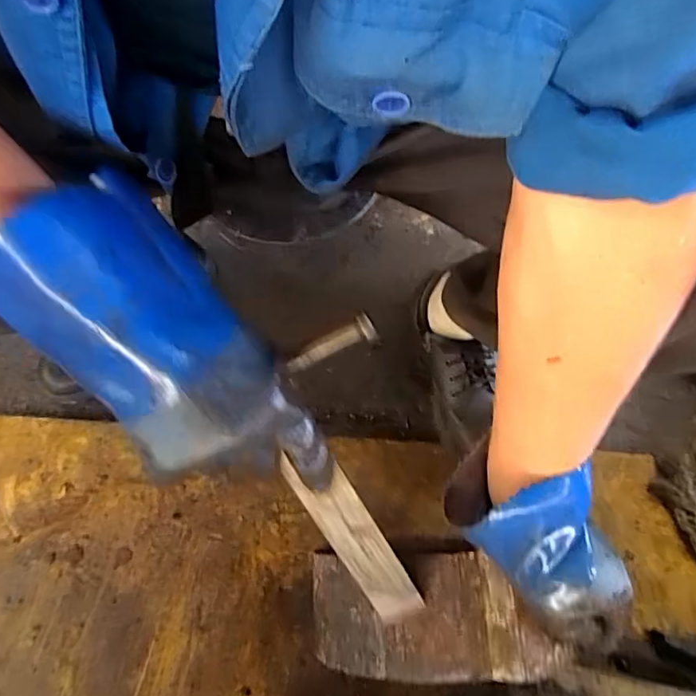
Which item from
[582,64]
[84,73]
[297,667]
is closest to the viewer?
[582,64]

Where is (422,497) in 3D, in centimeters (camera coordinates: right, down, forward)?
(8.8, 17.9, 62.5)

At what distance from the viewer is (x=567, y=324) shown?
27.6 cm

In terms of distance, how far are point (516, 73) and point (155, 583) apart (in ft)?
2.063

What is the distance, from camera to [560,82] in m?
0.213

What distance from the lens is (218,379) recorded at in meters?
0.265

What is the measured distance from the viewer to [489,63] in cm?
21.5

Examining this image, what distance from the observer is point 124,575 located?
0.614 meters

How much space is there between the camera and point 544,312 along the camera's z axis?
28.3 cm

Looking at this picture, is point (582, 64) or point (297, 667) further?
point (297, 667)

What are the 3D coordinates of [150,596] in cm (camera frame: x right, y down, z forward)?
(-23.1, 29.0, 60.6)

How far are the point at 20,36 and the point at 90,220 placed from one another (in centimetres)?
8.4

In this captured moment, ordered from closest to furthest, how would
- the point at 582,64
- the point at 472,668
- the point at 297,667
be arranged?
the point at 582,64
the point at 472,668
the point at 297,667

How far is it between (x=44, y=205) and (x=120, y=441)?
0.495 metres

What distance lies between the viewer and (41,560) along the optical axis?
0.626 metres

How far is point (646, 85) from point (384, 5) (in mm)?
102

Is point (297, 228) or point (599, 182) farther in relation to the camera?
point (297, 228)

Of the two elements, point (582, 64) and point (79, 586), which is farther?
point (79, 586)

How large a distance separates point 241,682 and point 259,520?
171 mm

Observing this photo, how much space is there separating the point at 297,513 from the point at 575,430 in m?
0.410

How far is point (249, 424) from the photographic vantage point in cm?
27.3

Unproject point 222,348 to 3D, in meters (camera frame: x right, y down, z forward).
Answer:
(-0.066, 0.000, 0.272)

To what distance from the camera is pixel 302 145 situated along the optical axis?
1.236 feet
